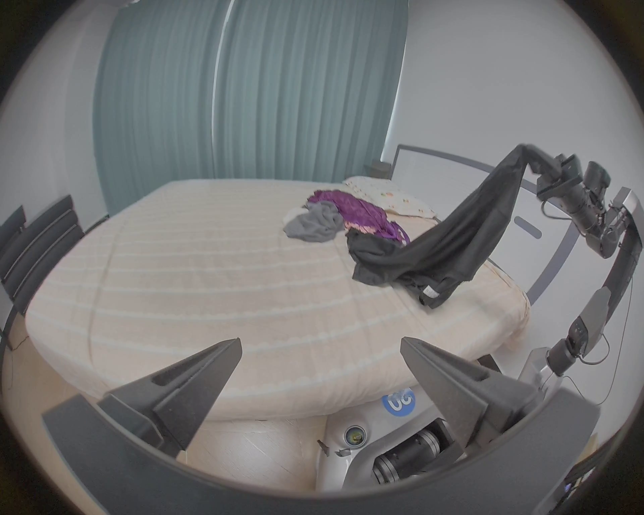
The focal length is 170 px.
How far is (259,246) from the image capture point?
529 millimetres

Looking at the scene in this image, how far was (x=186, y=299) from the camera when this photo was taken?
32.8 cm

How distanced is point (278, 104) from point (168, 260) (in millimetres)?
1556

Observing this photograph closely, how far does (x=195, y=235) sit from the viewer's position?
0.53m

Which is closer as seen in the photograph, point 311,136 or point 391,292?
point 391,292

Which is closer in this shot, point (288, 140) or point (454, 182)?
point (454, 182)

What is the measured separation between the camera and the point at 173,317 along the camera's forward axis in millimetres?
285

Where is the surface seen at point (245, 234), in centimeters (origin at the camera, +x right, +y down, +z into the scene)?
(-26.6, -8.0, 57.6)

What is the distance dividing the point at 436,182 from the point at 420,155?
290mm

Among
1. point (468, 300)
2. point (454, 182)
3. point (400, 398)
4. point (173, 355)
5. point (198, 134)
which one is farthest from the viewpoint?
point (198, 134)

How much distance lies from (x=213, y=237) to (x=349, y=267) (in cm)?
46.4

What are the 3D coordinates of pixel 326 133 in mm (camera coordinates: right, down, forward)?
(46, -1166, 1423)

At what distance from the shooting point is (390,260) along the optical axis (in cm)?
43.7

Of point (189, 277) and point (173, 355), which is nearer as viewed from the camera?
point (173, 355)

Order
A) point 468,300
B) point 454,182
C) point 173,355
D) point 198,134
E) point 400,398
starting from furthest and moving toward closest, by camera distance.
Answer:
point 198,134 > point 454,182 > point 468,300 > point 400,398 > point 173,355

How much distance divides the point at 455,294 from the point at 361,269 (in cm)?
32.7

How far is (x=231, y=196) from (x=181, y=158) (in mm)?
1077

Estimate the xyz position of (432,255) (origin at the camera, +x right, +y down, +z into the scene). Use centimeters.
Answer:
(26.5, -0.5, 37.1)

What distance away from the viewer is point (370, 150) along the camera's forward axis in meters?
1.64

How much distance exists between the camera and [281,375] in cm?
25.2

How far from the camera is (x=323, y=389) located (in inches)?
9.73

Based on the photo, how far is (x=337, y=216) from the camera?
63.3cm
